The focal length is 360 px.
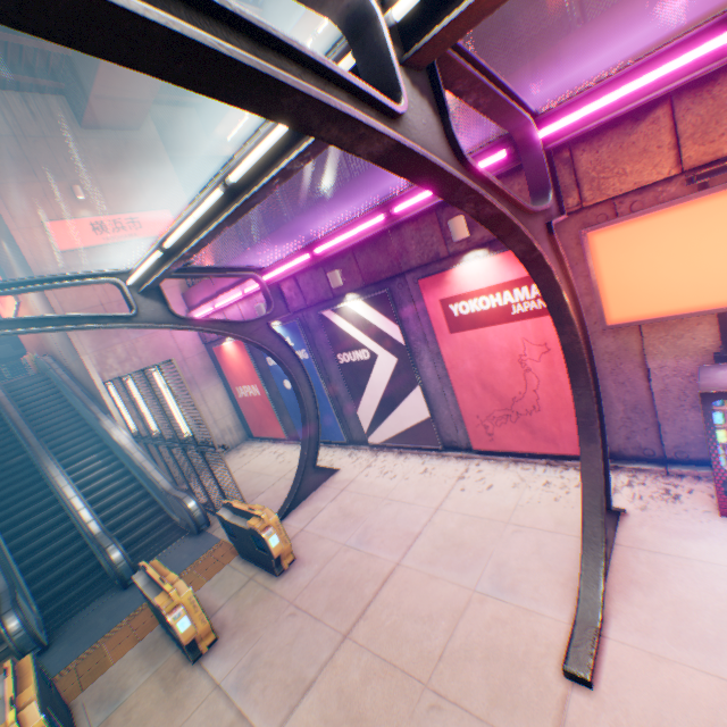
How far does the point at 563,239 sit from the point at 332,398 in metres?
7.93

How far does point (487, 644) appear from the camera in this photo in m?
4.83

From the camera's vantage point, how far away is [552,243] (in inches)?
196

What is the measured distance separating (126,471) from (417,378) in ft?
35.4

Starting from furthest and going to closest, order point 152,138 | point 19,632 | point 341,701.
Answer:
point 152,138 > point 19,632 > point 341,701

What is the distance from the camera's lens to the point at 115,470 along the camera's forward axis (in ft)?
41.6

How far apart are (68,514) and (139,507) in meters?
1.96

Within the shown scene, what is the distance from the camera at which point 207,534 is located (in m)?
10.2

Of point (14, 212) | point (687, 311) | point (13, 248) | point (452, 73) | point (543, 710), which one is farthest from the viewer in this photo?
point (13, 248)

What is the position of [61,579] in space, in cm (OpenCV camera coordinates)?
(-816, 586, 984)

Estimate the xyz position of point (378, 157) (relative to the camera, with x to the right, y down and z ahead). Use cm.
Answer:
(11, -150, 265)

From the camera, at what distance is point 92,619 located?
836 cm

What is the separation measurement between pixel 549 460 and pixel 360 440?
5.76 m

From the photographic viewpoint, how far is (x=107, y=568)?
9750 mm

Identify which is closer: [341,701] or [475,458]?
[341,701]

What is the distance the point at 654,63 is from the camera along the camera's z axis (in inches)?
159

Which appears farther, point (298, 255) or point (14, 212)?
point (14, 212)

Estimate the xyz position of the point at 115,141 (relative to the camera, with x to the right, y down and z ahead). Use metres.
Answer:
(-9.90, -8.85, 14.49)

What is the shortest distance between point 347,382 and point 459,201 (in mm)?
7815

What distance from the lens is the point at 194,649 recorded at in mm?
6266

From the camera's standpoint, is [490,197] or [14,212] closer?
[490,197]

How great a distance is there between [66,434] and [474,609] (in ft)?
50.6

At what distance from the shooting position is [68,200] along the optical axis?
13.2 metres
